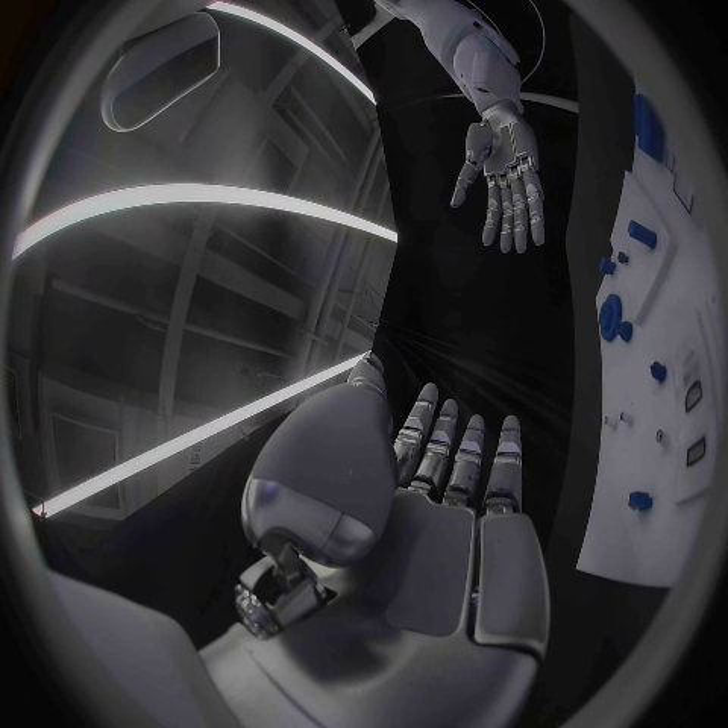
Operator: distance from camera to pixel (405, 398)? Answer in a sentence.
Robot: The camera is 1.228 m from pixel (405, 398).
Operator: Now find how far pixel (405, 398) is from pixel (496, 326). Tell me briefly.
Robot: roughly 0.677 m
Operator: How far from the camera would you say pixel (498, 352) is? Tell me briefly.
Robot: Roughly 1.126 m.
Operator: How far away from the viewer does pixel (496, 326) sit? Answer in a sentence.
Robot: It's 1.145 m away.
